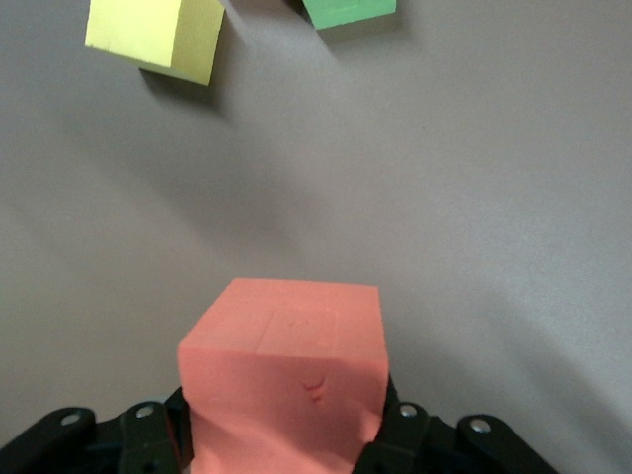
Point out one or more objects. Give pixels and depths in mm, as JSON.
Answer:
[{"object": "salmon-red block", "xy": [286, 364], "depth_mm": 109}]

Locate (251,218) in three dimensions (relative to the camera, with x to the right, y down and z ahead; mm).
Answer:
(-58, -19, 326)

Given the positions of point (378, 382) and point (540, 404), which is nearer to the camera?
point (378, 382)

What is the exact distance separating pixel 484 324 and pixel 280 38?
0.282 metres

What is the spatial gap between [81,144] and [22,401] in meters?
0.280

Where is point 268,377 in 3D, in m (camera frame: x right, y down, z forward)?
(-0.015, 0.040, 0.111)

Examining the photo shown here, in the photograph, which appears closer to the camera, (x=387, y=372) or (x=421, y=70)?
(x=387, y=372)

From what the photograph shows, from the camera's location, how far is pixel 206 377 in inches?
4.45

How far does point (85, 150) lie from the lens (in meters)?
0.334

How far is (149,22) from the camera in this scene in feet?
0.809

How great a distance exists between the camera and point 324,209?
1.037 ft

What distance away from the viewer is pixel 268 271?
333 mm

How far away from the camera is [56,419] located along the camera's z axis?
10.5cm

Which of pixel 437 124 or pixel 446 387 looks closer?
pixel 437 124

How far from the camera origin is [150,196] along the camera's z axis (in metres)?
0.334

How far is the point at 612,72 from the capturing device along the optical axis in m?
0.269

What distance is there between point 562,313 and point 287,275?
0.743 ft

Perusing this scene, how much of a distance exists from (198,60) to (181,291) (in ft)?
0.641
